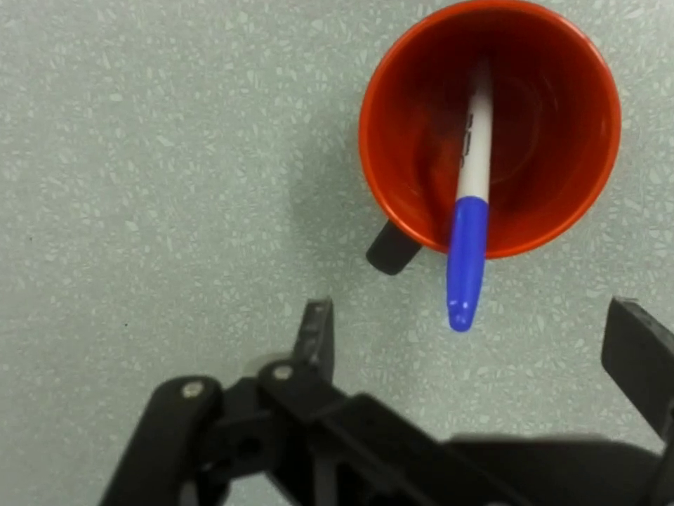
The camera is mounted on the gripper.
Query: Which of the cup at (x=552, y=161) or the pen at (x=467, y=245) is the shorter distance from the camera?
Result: The pen
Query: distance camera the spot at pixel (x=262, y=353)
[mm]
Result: Approximately 321 millimetres
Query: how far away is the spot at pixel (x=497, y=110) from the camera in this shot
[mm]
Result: Approximately 244 millimetres
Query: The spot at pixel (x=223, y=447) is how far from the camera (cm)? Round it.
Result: Approximately 11 centimetres
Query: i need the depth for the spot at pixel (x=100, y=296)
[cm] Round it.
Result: Approximately 34 centimetres
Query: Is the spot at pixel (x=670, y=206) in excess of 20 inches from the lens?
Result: Nope
